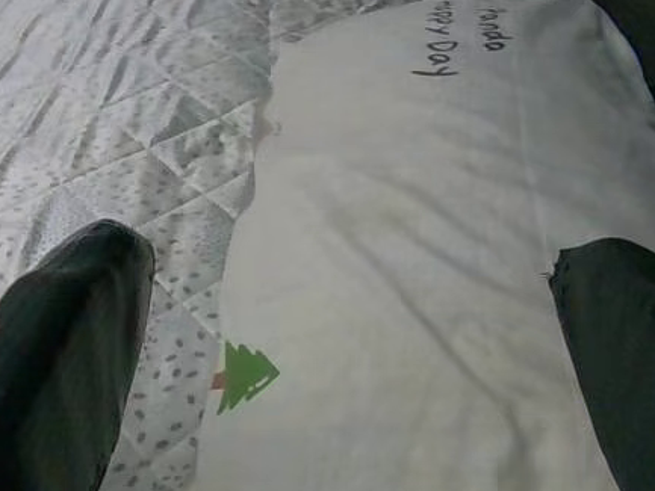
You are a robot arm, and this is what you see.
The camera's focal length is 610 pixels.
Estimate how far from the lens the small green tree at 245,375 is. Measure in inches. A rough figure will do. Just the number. 13
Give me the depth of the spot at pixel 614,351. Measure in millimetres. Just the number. 86
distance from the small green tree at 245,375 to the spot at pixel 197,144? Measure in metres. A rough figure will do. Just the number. 0.39
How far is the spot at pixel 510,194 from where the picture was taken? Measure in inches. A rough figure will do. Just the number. 14
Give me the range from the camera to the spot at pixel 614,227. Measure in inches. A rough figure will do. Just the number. 13
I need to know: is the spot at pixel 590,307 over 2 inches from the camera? yes
